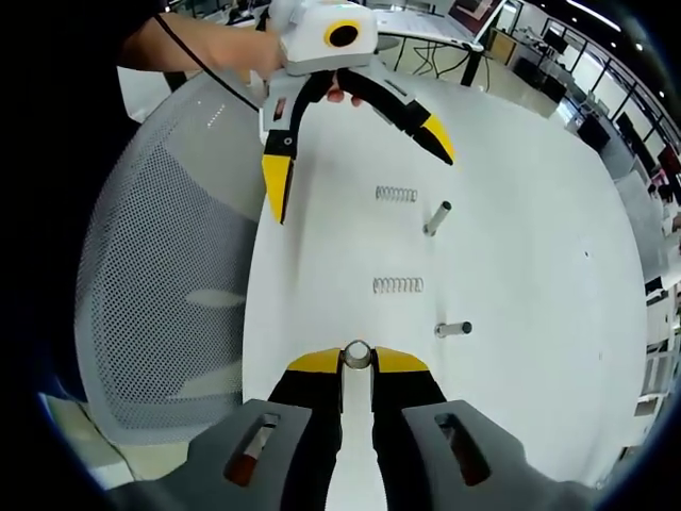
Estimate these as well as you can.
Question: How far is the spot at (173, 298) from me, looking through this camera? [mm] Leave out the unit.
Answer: 173

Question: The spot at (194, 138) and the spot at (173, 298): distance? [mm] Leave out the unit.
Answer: 180

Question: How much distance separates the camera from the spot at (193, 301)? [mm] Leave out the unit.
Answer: 194

